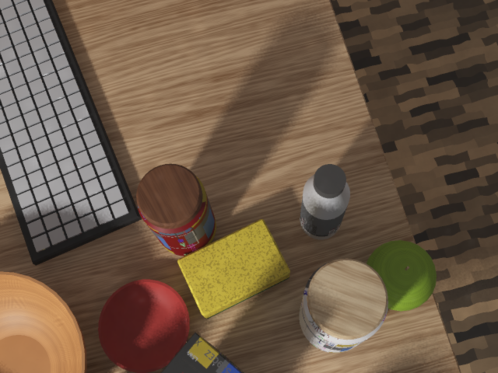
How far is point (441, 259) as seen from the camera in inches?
57.20

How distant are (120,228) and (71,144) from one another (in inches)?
4.63

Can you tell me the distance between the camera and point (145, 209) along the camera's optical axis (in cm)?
61.2

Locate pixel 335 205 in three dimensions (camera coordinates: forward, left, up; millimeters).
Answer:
(623, -84, -18)

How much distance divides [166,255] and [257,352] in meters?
0.149

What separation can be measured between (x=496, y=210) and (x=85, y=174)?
3.465 ft

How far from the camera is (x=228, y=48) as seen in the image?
31.99 inches

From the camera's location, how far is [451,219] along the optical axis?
148.1cm

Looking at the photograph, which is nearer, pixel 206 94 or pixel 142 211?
pixel 142 211

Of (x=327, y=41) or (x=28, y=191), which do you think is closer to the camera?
(x=28, y=191)

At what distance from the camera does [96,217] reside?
2.406ft

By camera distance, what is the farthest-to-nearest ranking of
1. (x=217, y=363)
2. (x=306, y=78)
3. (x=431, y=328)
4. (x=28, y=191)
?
(x=306, y=78) > (x=28, y=191) > (x=431, y=328) > (x=217, y=363)

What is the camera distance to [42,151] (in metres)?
0.765

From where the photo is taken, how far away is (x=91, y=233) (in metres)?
0.731

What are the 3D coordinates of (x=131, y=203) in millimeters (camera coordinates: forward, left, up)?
(740, 135, -19)

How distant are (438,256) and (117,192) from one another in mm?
932

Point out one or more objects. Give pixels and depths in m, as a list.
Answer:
- jar (176,208): 0.611 m
- bottle (324,202): 0.617 m

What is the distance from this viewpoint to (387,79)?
62.87 inches
